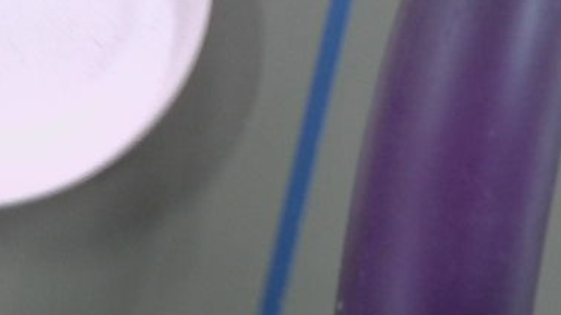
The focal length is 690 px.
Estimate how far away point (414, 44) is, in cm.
9.5
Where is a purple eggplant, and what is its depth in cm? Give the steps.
Pixel: (481, 66)
Opposite edges: (365, 149), (554, 183)
Size in the image = √((554 − 365)² + (183 − 149)²) = 192 px
True size ≈ 2.6 cm
Depth = focal length × true size ÷ size in the image = 690 × 2.6 ÷ 192 = 9.3 cm
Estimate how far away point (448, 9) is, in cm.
9.2
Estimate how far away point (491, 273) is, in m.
0.088
